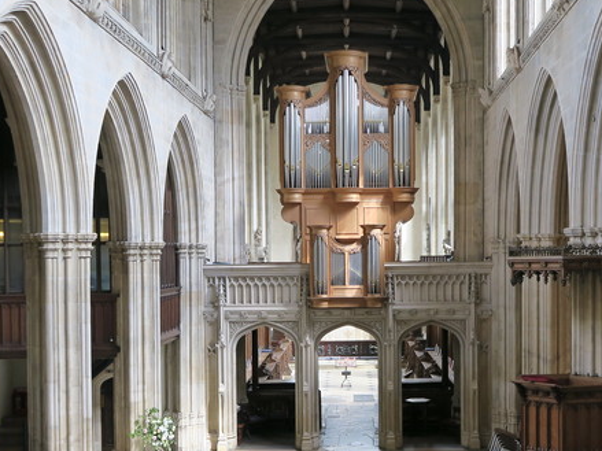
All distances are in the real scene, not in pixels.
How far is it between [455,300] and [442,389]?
131 inches

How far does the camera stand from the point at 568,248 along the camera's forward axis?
10682 mm

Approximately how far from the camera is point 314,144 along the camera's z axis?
21.9m

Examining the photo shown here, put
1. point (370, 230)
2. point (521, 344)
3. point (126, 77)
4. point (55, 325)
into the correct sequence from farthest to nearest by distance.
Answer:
point (370, 230) > point (521, 344) > point (126, 77) > point (55, 325)

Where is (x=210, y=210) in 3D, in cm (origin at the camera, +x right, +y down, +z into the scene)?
(-203, -32, 1976)

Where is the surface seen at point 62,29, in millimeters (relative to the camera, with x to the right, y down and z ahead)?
(-2919, -2399, 11026)

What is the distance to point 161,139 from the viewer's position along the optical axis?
51.5ft

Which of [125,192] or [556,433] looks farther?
[125,192]

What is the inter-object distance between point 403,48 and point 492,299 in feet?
51.2

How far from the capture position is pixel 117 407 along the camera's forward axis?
14816 mm

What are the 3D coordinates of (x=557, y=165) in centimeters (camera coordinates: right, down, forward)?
(412, -97, 1366)

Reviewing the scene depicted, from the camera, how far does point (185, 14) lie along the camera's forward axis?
18.4 metres

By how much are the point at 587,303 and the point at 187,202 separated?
10062 millimetres

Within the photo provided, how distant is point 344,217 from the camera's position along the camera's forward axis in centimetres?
2143

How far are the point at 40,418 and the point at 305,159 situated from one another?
463 inches

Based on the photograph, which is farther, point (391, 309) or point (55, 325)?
point (391, 309)

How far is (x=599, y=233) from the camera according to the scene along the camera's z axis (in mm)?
10772

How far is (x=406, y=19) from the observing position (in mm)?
27239

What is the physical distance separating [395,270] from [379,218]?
249 centimetres

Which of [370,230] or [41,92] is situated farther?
[370,230]

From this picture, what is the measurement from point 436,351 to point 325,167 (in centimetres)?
1411

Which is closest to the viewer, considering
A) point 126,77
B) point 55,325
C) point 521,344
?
point 55,325

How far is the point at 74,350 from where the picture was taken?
11630 mm
